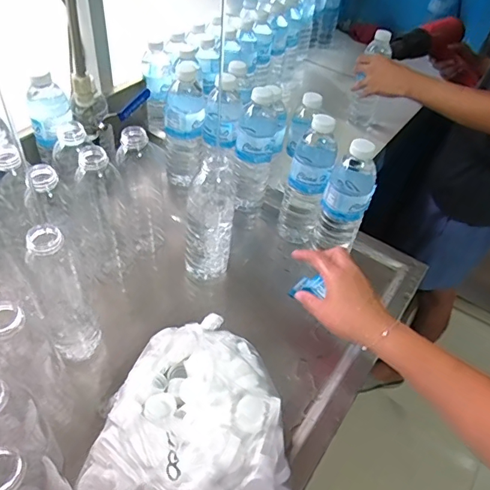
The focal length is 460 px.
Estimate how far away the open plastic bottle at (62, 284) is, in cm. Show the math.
Edge pixels: (38, 224), (84, 361)
True size ≈ 16.1 cm
Size in pixels = sqrt((84 - 38)^2 + (361 - 224)^2) = 145 px
Depth = focal length * true size / size in pixels = 460 * 16.1 / 145 = 51.1 cm
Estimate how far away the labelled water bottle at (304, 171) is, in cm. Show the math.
Edge pixels: (328, 114), (288, 241)
True size ≈ 19.6 cm
Size in pixels = sqrt((328 - 288)^2 + (241 - 114)^2) = 133 px
Depth = focal length * true size / size in pixels = 460 * 19.6 / 133 = 67.8 cm
